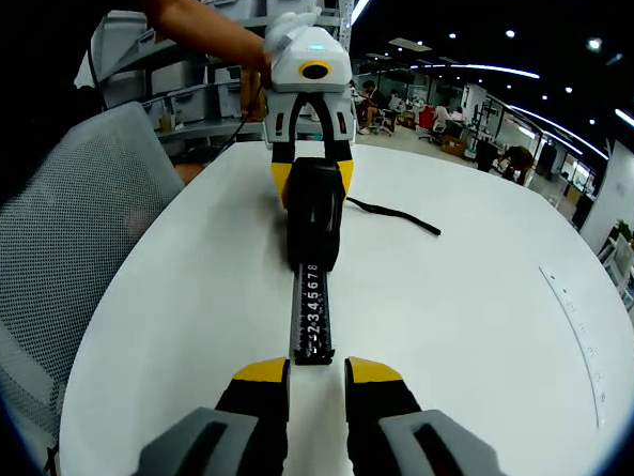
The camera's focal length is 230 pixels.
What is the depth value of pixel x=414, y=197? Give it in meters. About 0.338 meters from the camera.
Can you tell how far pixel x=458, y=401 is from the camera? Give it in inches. About 4.1 inches from the camera.
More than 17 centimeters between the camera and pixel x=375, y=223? Yep.
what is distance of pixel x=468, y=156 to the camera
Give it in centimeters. About 363.2 centimeters from the camera.
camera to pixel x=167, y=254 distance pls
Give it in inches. That's 8.0 inches.
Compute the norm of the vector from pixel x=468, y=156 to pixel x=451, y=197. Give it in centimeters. Around 461.1 centimeters, point to point.
